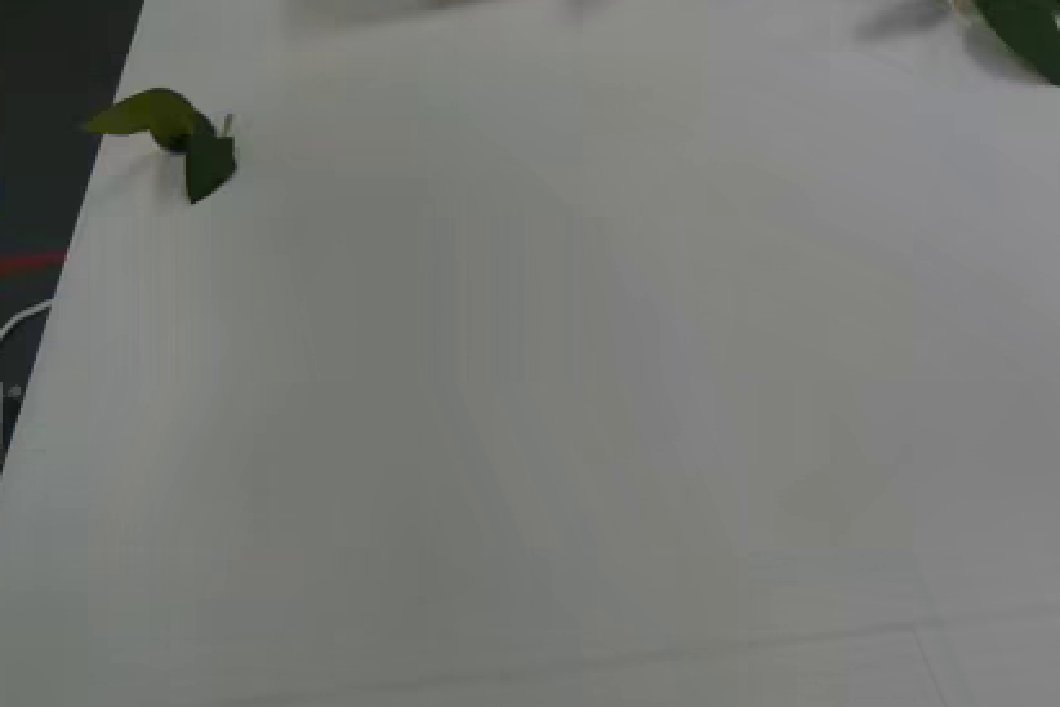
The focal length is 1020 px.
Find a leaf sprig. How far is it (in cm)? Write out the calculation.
Location: (207, 156)
Edge pixels: (122, 101), (230, 175)
Size in pixels = √((230 − 122)² + (175 − 101)²) = 131 px
True size ≈ 7.7 cm
Distance from the camera = focal length × true size / size in pixels = 1020 × 7.7 / 131 = 60.0 cm
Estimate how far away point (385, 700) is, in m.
0.420
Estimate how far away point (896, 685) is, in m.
0.385
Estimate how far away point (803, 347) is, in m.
0.482
